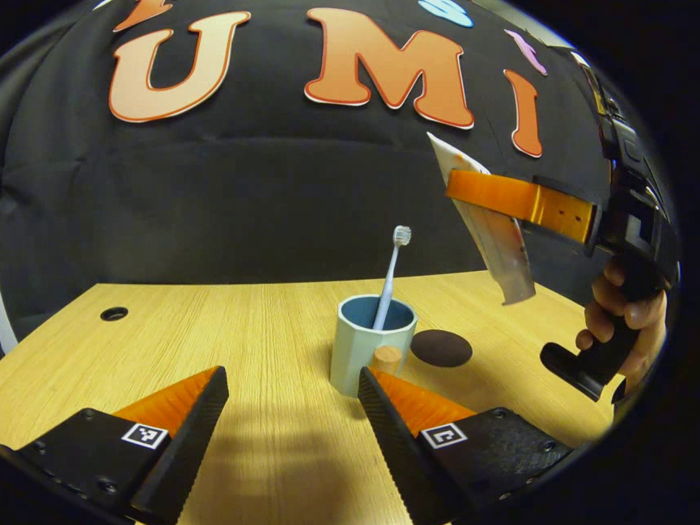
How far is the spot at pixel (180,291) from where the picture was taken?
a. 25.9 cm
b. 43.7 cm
b
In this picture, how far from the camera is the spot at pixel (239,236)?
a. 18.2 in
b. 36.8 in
a
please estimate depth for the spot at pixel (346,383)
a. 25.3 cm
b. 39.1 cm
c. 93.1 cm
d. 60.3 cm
a
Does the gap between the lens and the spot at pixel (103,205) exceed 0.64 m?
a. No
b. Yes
a
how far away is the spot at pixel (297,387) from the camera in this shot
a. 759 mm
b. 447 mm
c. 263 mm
c
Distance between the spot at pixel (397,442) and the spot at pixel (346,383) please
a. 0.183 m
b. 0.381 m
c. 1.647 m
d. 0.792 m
a
